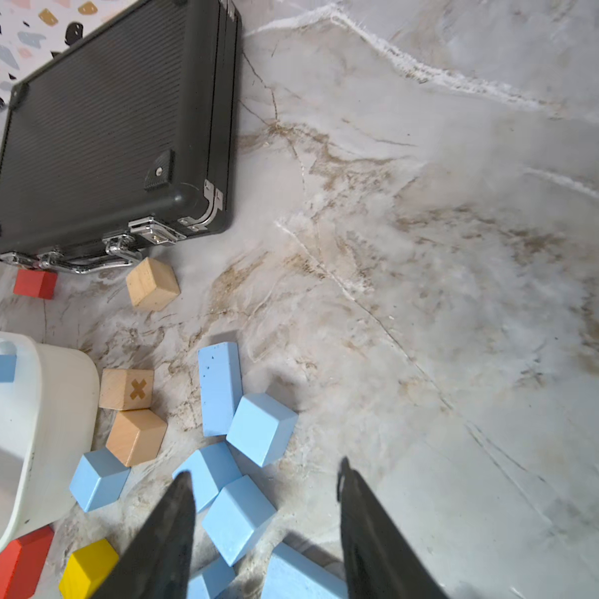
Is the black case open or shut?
It's shut.
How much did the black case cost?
The photo can't show what the case cost.
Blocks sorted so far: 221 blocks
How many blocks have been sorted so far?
So far, 221 blocks have been sorted.
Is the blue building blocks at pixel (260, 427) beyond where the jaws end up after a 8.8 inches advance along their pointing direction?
Nope
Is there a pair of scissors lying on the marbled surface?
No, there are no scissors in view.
